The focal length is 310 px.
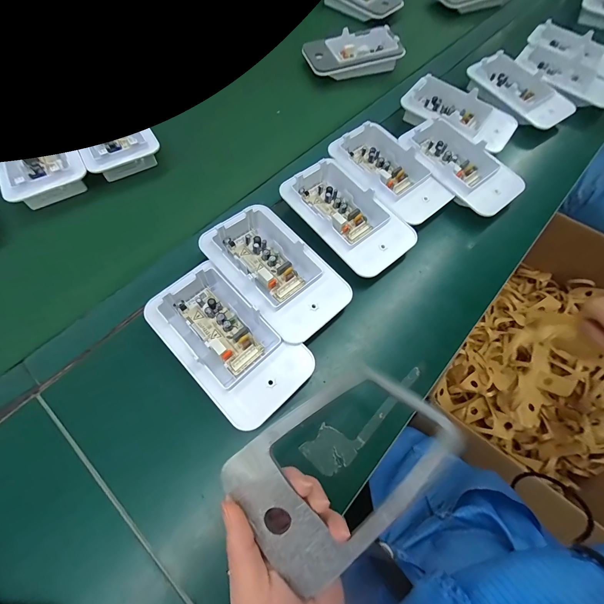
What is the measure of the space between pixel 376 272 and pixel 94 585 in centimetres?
39.2

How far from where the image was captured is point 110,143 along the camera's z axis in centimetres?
46.4

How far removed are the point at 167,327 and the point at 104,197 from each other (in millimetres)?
299

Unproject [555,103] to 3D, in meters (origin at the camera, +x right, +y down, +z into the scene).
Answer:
(0.430, -0.337, 0.523)

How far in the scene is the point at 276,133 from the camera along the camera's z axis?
54.3 centimetres

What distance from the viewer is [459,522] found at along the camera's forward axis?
1.128ft

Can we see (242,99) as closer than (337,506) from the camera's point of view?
No

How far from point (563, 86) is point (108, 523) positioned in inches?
34.92

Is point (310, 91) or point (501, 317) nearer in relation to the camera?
point (310, 91)

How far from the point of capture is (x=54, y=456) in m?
0.291

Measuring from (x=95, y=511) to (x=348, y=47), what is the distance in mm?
806

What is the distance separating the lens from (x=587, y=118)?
0.547 m

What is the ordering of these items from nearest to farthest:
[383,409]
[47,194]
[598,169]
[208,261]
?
1. [383,409]
2. [208,261]
3. [47,194]
4. [598,169]

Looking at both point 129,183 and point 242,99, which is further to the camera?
point 242,99

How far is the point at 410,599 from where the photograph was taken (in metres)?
0.252

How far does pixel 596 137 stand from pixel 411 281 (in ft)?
1.680

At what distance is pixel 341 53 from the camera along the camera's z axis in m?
0.603

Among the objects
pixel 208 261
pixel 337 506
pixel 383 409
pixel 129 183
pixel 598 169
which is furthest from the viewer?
pixel 598 169

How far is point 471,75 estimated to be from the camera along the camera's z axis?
0.547 metres

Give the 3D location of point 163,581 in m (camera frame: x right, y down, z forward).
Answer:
(-0.115, 0.232, 0.256)

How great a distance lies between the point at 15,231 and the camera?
41.4 cm

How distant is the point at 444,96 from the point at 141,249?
56.5cm

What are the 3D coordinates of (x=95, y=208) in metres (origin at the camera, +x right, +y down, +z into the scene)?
(-0.317, -0.144, 0.473)
